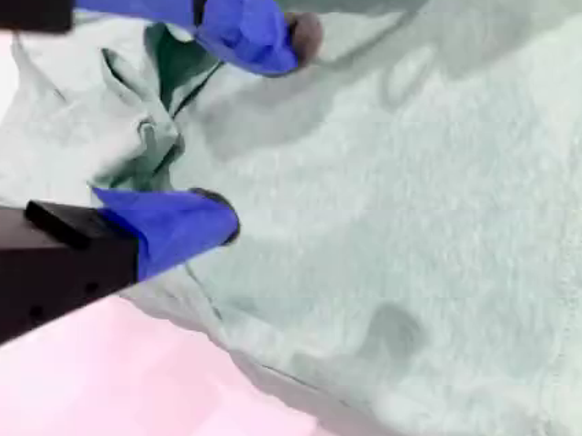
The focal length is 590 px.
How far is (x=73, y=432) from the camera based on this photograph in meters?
0.216

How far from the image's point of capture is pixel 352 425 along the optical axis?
0.159 meters

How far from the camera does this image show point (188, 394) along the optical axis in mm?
195

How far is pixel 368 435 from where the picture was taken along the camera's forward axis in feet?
0.511

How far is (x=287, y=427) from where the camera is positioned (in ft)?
0.558

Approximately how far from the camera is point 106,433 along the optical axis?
0.207 m

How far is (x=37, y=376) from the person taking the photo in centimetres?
24.2

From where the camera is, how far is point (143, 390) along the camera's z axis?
0.679 feet
